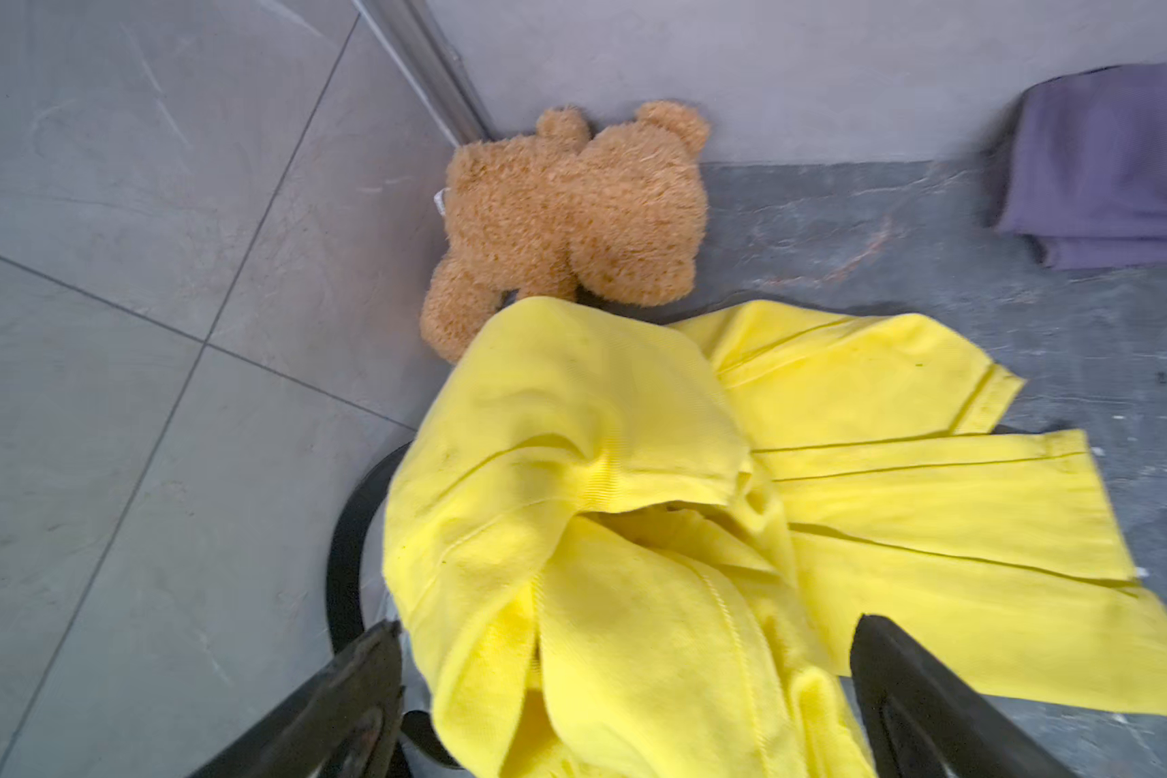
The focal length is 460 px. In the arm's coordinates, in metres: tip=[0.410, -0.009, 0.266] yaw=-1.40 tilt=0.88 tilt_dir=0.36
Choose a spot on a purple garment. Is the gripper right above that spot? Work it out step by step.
Purple garment: pixel (1142, 180)
Where the gripper would land: (690, 618)
Error right in the image ≈ 0.309 m
Error up in the image ≈ 0.246 m
Image right, in the arm's axes = (cos(yaw), sin(yaw)) = (cos(-1.40), sin(-1.40)) = (0.170, -0.985)
Image up, in the arm's axes = (-sin(yaw), cos(yaw)) = (0.985, 0.170)
Move = error right · image right + error up · image up = 0.309 · (0.170, -0.985) + 0.246 · (0.985, 0.170) = (0.295, -0.263) m
New position = tip + move = (0.410, -0.009) + (0.295, -0.263) = (0.705, -0.272) m
Distance to move = √(0.295² + (-0.263)²) = 0.395 m
Lined up (within 0.02 m)? 0.395 ≥ 0.02, so no
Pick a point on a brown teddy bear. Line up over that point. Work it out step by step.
Brown teddy bear: pixel (570, 208)
Where the gripper would land: (690, 618)
Error right in the image ≈ -0.078 m
Error up in the image ≈ 0.257 m
Image right, in the arm's axes = (cos(yaw), sin(yaw)) = (cos(-1.40), sin(-1.40)) = (0.170, -0.985)
Image up, in the arm's axes = (-sin(yaw), cos(yaw)) = (0.985, 0.170)
Move = error right · image right + error up · image up = -0.078 · (0.170, -0.985) + 0.257 · (0.985, 0.170) = (0.240, 0.121) m
New position = tip + move = (0.410, -0.009) + (0.240, 0.121) = (0.650, 0.112) m
Distance to move = √(0.240² + 0.121²) = 0.269 m
Lined up before moving (within 0.02 m)? 0.269 ≥ 0.02, so no
